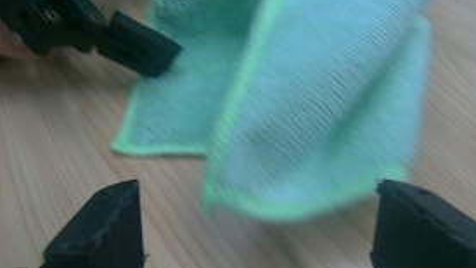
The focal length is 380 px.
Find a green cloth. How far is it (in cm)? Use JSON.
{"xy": [286, 97], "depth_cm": 13.0}
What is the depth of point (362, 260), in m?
0.143
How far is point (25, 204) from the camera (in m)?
0.178
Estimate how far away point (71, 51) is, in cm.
24.2
